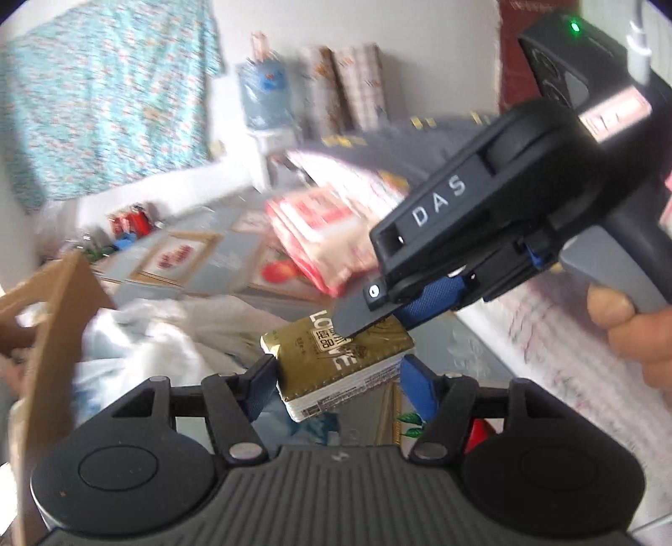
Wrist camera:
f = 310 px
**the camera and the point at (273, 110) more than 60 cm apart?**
Yes.

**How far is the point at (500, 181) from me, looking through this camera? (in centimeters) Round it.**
Approx. 7 cm.

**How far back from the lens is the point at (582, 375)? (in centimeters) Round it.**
Approx. 18 cm.

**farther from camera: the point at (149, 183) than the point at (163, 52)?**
Yes.

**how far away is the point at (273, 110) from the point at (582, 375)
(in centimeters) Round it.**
Approx. 150 cm.

